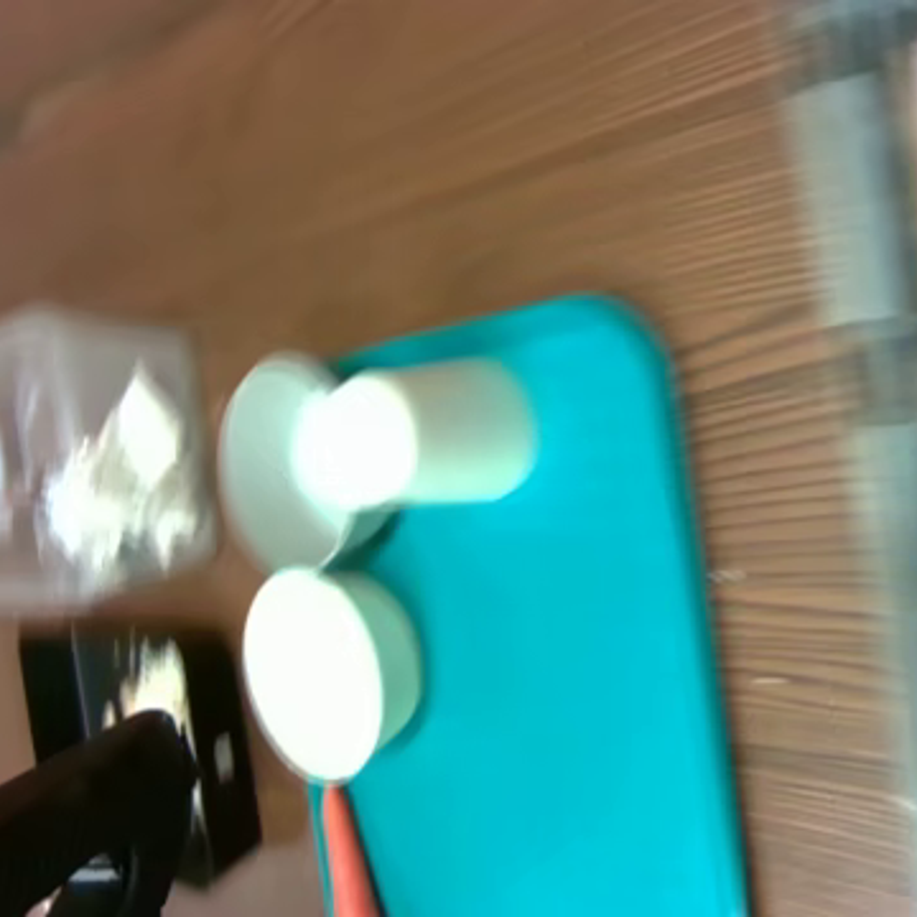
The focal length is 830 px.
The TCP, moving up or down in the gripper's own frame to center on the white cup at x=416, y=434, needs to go 0.07 m down.
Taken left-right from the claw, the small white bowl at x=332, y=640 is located 0.15 m to the left.
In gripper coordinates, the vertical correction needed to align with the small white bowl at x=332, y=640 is 0.23 m down.
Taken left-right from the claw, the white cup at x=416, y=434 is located 0.07 m to the left.
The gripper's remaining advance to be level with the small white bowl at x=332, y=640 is 0.33 m.
